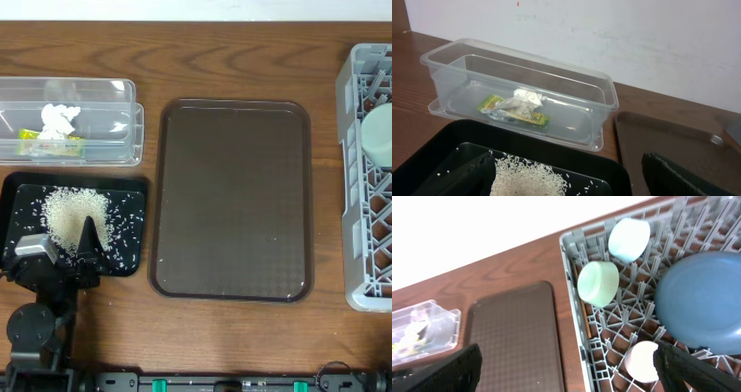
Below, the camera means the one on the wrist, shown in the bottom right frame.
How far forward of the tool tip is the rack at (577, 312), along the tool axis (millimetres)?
292 millimetres
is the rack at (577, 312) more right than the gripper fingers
Yes
